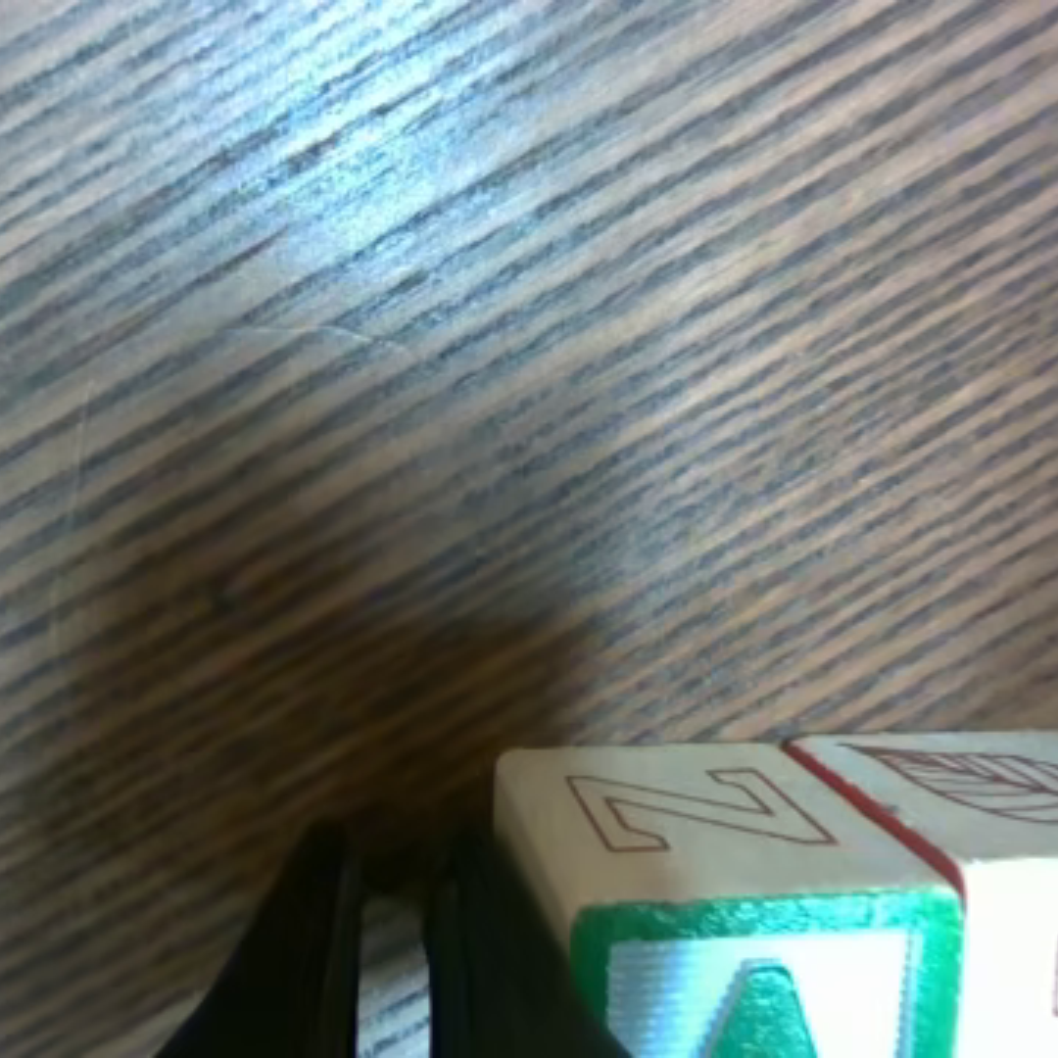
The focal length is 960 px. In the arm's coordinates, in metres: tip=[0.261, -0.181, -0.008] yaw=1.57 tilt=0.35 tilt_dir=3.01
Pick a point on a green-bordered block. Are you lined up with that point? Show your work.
Green-bordered block: at (756, 927)
Spot straight below the gripper: (377, 859)
Offset right in the image ≈ 0.026 m
Offset up in the image ≈ 0.008 m, ignoring height (the point only appears below the landing spot because of the viewpoint)
Image right, in the arm's axes = (cos(yaw), sin(yaw)) = (cos(1.57), sin(1.57)) = (0.001, 1.000)
Image up, in the arm's axes = (-sin(yaw), cos(yaw)) = (-1.000, 0.001)
Move = offset right · image right + offset up · image up = 0.026 · (0.001, 1.000) + 0.008 · (-1.000, 0.001) = (-0.008, 0.026) m
New position = tip + move = (0.261, -0.181) + (-0.008, 0.026) = (0.253, -0.155) m
Length of the move = √((-0.008)² + 0.026²) = 0.027 m
Lined up (within 0.02 m)? 0.027 ≥ 0.02, so no
